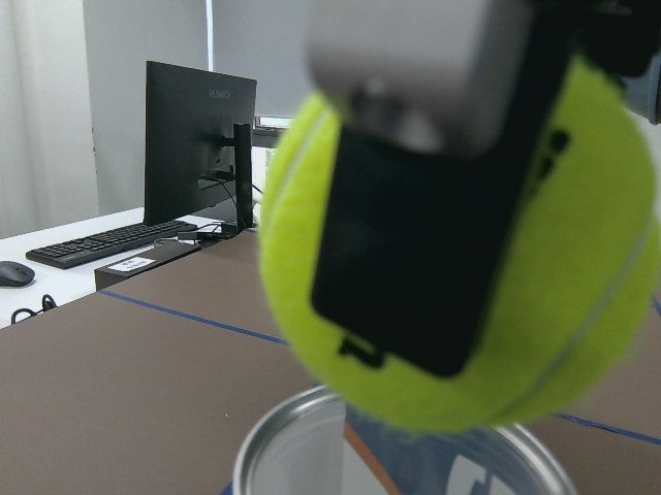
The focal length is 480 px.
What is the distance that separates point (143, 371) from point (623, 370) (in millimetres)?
563

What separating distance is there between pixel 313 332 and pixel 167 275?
0.75 metres

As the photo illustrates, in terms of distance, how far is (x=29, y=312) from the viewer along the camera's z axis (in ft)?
2.33

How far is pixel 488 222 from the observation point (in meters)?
0.07

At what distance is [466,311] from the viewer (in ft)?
0.24

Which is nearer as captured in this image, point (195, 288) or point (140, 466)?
point (140, 466)

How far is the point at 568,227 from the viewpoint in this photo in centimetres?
7.8

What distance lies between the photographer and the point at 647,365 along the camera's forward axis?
598 millimetres

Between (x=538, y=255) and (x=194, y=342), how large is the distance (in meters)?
0.56

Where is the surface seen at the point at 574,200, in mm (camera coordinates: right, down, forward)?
(38, -8, 76)

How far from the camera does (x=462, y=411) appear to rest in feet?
0.32

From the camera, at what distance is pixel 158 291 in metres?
0.73

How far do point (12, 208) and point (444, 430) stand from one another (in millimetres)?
2570

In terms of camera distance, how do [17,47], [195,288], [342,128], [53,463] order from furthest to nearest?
1. [17,47]
2. [195,288]
3. [53,463]
4. [342,128]

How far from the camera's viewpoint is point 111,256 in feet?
3.83

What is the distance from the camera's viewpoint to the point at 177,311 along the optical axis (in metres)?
0.67

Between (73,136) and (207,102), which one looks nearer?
(207,102)

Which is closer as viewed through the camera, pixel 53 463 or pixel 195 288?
pixel 53 463

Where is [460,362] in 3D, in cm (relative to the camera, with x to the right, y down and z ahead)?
(2.1, 1.9, 7.9)

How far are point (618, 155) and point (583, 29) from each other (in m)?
0.05

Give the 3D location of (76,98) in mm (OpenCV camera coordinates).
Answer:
(-1084, -646, 2043)

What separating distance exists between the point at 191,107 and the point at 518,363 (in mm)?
1043

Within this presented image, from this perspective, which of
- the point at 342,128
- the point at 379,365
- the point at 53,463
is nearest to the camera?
the point at 342,128
